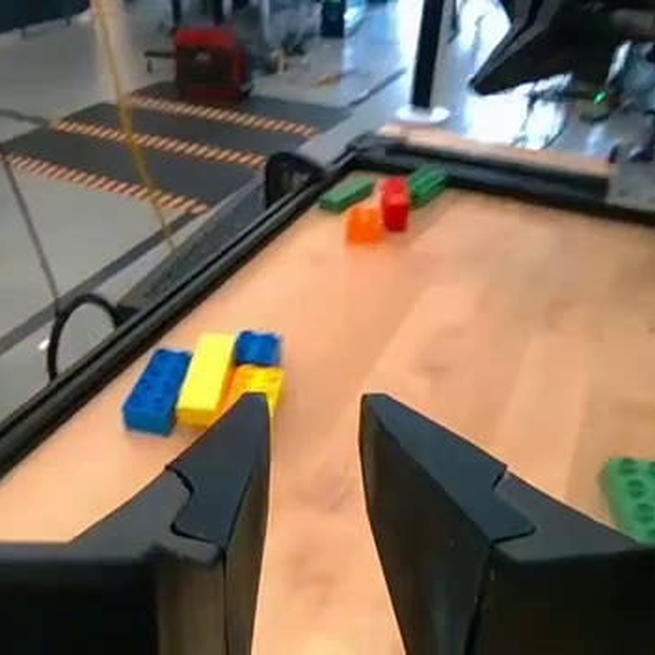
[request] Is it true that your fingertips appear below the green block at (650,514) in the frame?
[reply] No.
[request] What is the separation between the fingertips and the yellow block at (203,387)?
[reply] Estimated at 272 millimetres.
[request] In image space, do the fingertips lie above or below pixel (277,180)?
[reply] The fingertips appear below pixel (277,180) in the picture.
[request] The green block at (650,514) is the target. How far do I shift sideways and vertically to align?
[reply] About 197 millimetres right and 145 millimetres down.
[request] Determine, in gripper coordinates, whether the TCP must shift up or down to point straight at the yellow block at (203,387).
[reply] The gripper should go down.
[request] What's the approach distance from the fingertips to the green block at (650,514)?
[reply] Something like 166 millimetres.
